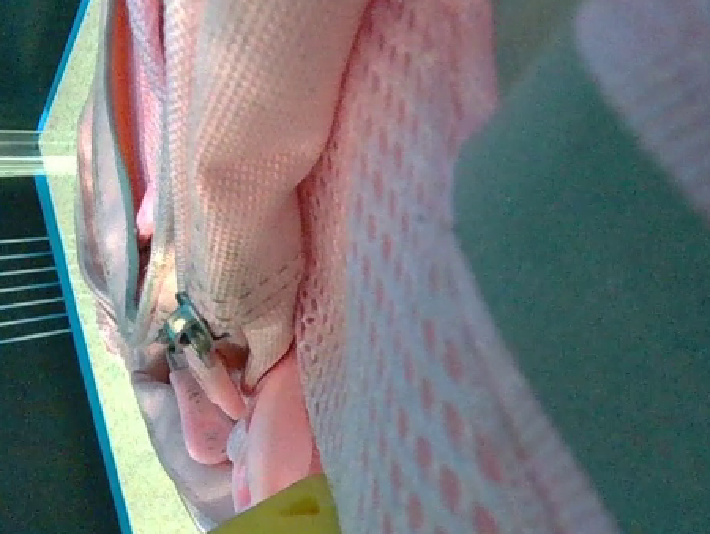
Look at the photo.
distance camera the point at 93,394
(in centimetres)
66.1
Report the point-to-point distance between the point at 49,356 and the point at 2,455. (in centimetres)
11.0
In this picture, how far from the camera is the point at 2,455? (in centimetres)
61.6
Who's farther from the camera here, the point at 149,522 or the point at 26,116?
point at 26,116
